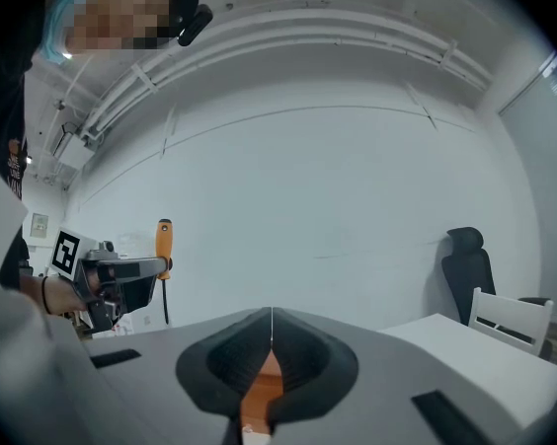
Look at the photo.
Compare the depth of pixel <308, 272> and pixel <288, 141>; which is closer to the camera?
pixel <308, 272>

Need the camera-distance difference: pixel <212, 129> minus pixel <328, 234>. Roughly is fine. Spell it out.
twenty-nine centimetres

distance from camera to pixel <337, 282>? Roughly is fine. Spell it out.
seventy-three centimetres

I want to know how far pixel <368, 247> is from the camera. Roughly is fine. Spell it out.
seventy-five centimetres

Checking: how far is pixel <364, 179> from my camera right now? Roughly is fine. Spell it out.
eighty-three centimetres

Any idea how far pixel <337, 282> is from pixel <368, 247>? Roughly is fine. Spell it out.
twenty-six centimetres

